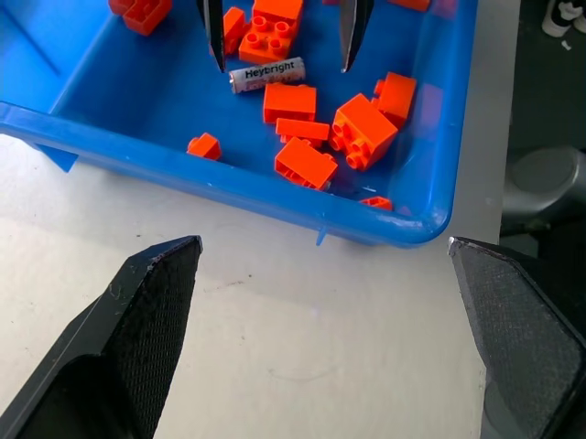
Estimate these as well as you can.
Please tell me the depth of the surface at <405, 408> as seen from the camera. I'd estimate 18 cm.
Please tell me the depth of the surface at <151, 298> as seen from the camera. I'd estimate 7 cm.
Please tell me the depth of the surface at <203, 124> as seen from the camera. I'd estimate 22 cm.
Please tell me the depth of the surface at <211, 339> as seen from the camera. I'd estimate 18 cm.
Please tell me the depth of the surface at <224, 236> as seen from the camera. I'd estimate 20 cm.
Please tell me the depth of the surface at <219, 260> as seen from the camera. I'd estimate 20 cm.
